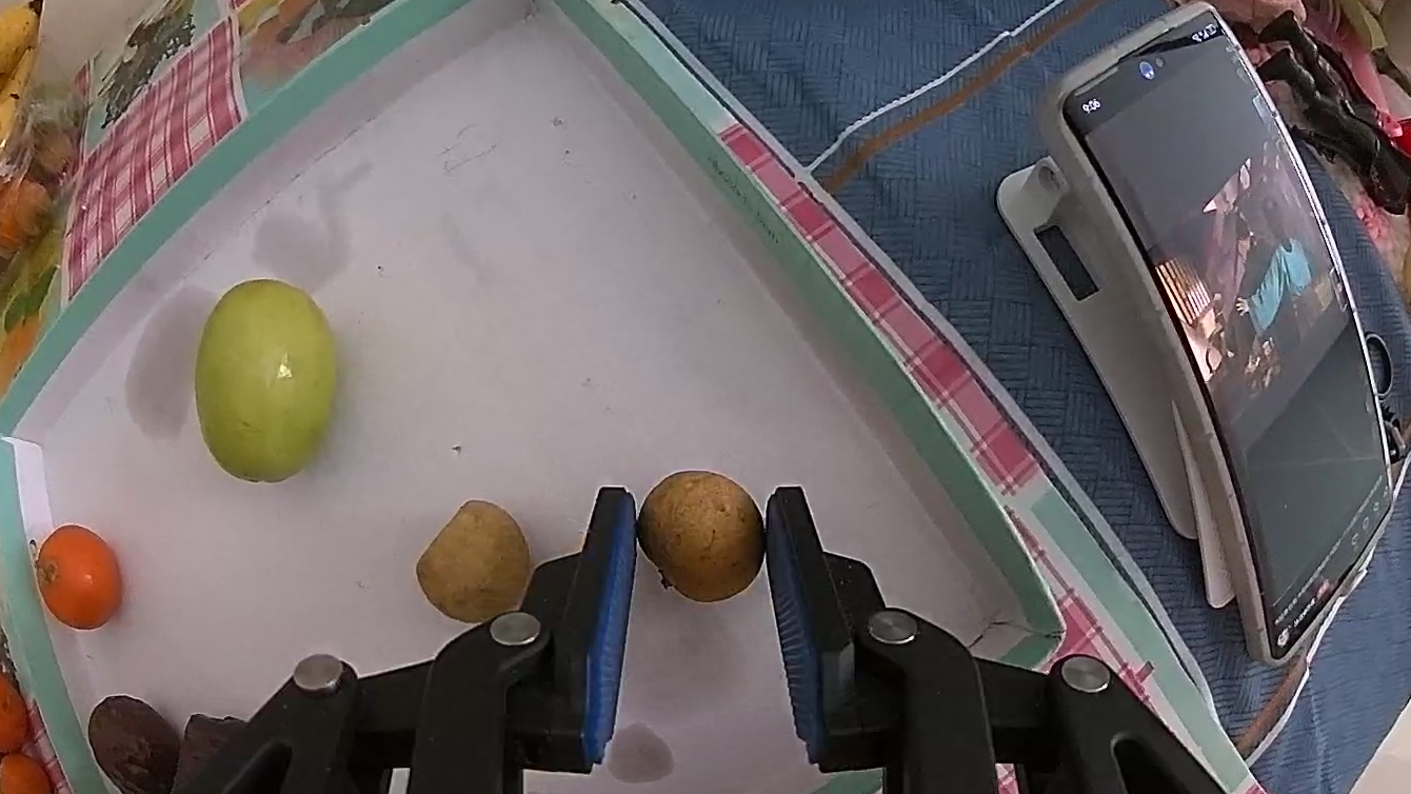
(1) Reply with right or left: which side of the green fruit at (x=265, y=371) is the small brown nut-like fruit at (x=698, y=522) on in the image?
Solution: right
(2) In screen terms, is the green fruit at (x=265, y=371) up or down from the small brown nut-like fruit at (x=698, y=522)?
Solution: up
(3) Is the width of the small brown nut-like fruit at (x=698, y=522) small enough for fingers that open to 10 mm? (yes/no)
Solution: no
